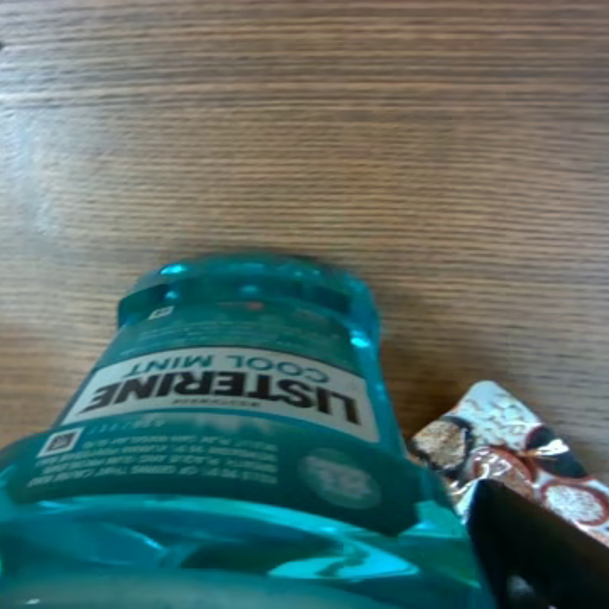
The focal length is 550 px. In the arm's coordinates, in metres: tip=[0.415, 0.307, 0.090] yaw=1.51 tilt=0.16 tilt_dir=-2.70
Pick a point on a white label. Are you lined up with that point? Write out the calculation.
White label: at (247, 381)
Where the gripper would land: (253, 320)
Error right in the picture: about 0.003 m
Error up in the picture: about 0.023 m (measured parallel to the ground, though from here the point appears below the landing spot)
Picture right, in the arm's axes = (cos(yaw), sin(yaw)) = (cos(1.51), sin(1.51)) = (0.061, 0.998)
Picture up, in the arm's axes = (-sin(yaw), cos(yaw)) = (-0.998, 0.061)
Move = error right * picture right + error up * picture up = 0.003 * (0.061, 0.998) + 0.023 * (-0.998, 0.061) = (-0.023, 0.004) m
Goal = tip + move = (0.415, 0.307) + (-0.023, 0.004) = (0.392, 0.311) m
Distance to move = sqrt((-0.023)^2 + 0.004^2) = 0.023 m
Lined up (within 0.02 m)? 0.023 >= 0.02, so no
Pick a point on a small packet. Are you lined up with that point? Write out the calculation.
Small packet: at (489, 440)
Where the gripper would land: (253, 320)
Error right in the picture: about 0.075 m
Error up in the picture: about -0.029 m
Picture right, in the arm's axes = (cos(yaw), sin(yaw)) = (cos(1.51), sin(1.51)) = (0.061, 0.998)
Picture up, in the arm's axes = (-sin(yaw), cos(yaw)) = (-0.998, 0.061)
Move = error right * picture right + error up * picture up = 0.075 * (0.061, 0.998) + (-0.029) * (-0.998, 0.061) = (0.034, 0.073) m
Goal = tip + move = (0.415, 0.307) + (0.034, 0.073) = (0.449, 0.380) m
Distance to move = sqrt(0.034^2 + 0.073^2) = 0.081 m
Lined up (within 0.02 m)? 0.081 >= 0.02, so no
